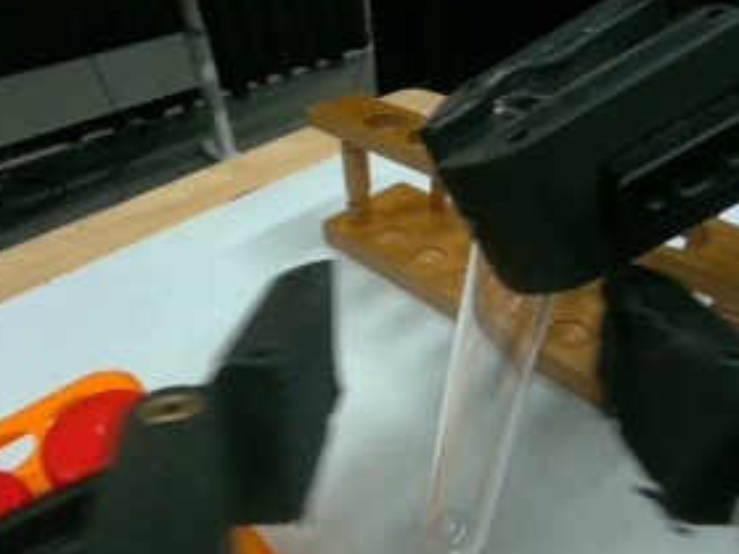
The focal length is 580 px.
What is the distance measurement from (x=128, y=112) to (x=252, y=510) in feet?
7.392

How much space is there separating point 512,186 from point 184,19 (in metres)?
1.752

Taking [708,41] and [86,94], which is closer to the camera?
[708,41]

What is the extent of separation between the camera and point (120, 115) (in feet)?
6.814

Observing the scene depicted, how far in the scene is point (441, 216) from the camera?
345 mm

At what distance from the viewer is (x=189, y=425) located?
6.8cm

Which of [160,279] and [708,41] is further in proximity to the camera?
[160,279]

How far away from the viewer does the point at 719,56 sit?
65 millimetres

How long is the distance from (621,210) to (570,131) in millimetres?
14

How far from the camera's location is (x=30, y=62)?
1.742 metres

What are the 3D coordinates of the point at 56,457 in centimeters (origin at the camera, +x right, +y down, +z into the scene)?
(-5.3, 3.1, 10.1)

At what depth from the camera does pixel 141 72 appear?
1.632 metres

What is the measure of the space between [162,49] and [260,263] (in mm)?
1509

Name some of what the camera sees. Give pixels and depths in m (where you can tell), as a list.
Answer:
- wooden rack [573, 308]: 0.271 m
- clear test tube [488, 406]

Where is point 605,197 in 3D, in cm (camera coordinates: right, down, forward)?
(3.1, -1.0, 7.3)

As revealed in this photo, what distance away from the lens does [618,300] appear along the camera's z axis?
8.4 centimetres

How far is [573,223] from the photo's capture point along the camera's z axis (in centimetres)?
7.5

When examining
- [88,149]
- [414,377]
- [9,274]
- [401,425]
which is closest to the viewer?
[401,425]
